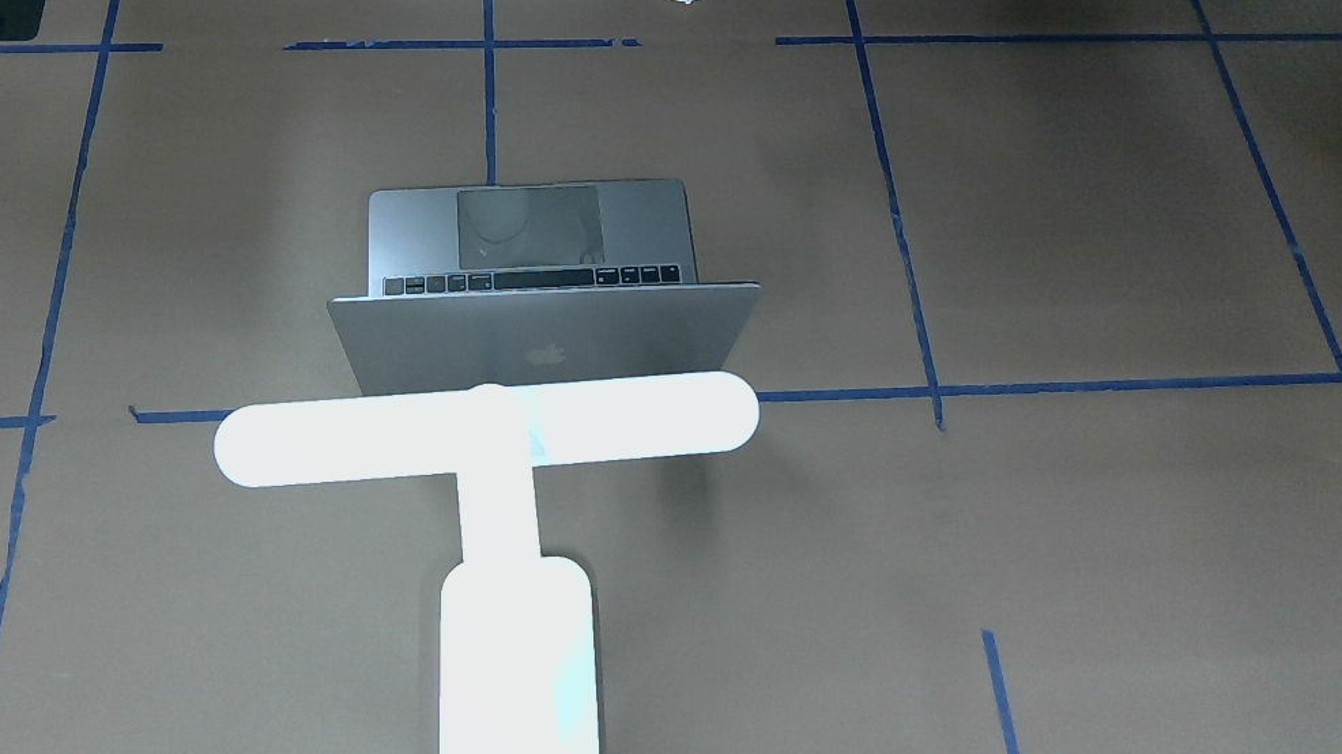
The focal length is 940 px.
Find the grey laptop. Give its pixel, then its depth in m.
(485, 283), 0.872 m
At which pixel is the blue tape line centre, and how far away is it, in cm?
(490, 102), 96.5 cm
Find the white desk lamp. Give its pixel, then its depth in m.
(519, 671), 0.427 m
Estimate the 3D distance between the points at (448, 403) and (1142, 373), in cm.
72.4
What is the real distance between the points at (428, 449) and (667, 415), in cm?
12.3
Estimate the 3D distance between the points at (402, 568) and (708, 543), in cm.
25.7
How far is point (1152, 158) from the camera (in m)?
0.973
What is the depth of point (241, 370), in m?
0.841
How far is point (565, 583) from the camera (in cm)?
75.4
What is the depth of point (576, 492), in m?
0.807
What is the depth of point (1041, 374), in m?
0.872
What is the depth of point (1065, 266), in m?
0.917
